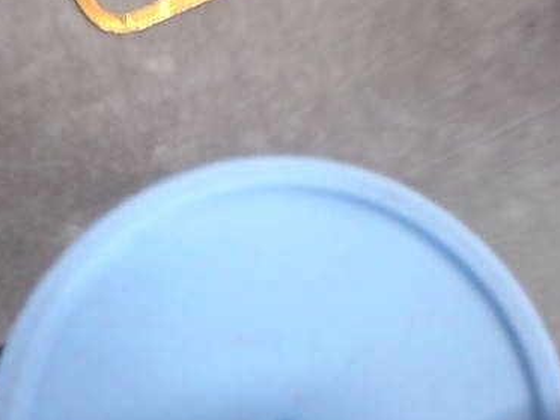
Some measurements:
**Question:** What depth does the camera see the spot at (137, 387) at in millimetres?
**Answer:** about 72 millimetres

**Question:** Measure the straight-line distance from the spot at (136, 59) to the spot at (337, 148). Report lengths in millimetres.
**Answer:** about 81 millimetres

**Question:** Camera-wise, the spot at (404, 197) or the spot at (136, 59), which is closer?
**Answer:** the spot at (404, 197)

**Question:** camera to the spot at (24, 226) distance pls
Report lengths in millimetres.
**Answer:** about 229 millimetres

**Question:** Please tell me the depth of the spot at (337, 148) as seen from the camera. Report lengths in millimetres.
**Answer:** about 256 millimetres

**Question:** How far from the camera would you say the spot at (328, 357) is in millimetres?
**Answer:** about 75 millimetres

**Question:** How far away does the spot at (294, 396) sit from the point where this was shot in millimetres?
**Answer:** about 74 millimetres

